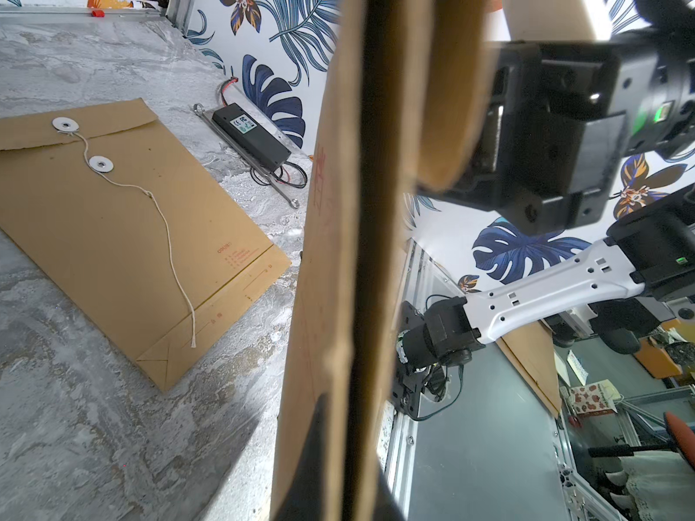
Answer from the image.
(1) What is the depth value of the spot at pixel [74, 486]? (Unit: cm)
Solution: 23.6 centimeters
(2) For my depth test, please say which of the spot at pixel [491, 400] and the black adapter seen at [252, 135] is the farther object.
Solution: the spot at pixel [491, 400]
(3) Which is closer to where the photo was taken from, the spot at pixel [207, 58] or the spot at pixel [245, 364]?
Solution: the spot at pixel [245, 364]
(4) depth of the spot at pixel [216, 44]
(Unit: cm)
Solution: 65.2 centimeters
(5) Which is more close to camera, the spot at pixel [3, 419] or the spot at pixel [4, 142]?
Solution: the spot at pixel [3, 419]
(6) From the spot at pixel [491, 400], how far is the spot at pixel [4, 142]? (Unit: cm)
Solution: 86.2 centimeters
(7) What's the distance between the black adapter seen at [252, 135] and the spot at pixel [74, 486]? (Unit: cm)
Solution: 49.1 centimeters
